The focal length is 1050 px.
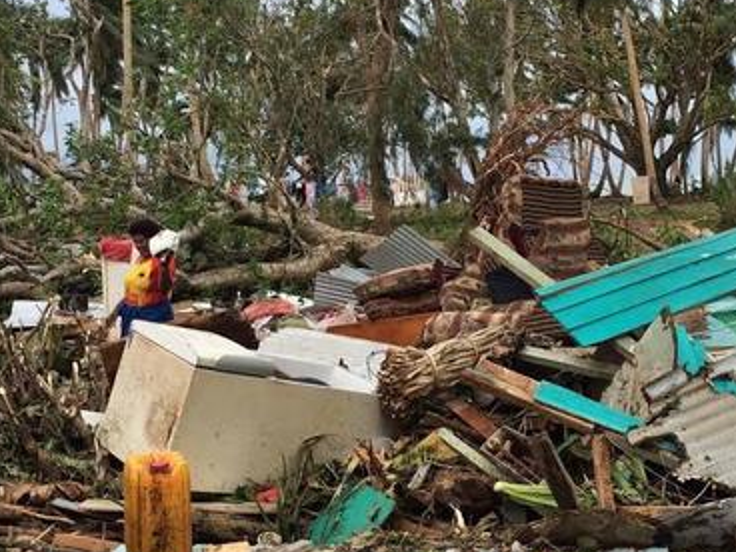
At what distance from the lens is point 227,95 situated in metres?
14.2

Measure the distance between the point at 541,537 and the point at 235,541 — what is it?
148 centimetres

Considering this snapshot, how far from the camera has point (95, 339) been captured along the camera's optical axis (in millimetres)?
7649

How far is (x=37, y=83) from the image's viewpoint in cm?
1823

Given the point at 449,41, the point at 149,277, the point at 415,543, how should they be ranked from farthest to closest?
the point at 449,41, the point at 149,277, the point at 415,543

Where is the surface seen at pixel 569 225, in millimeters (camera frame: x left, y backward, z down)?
(-1408, -7313, -357)

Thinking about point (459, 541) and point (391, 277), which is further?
point (391, 277)

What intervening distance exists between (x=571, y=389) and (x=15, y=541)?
10.0 ft

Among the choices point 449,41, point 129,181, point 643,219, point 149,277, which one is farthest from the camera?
point 449,41

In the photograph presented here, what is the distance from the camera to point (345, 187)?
1092 inches

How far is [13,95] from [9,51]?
3054 mm

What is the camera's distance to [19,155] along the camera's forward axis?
12979 millimetres

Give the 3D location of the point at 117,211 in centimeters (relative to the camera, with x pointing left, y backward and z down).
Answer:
(278, -1176, -72)

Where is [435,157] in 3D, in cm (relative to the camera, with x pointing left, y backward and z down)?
(-163, -2546, -289)

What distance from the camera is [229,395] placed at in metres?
5.24

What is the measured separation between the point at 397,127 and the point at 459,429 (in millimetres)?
19457

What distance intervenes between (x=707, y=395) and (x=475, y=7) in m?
18.2

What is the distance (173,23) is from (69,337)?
8.67 meters

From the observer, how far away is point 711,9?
87.9 ft

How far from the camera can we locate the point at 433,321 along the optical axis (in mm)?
6974

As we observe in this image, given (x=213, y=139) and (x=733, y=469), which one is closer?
(x=733, y=469)

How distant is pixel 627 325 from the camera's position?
222 inches

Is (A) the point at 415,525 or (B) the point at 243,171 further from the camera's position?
(B) the point at 243,171
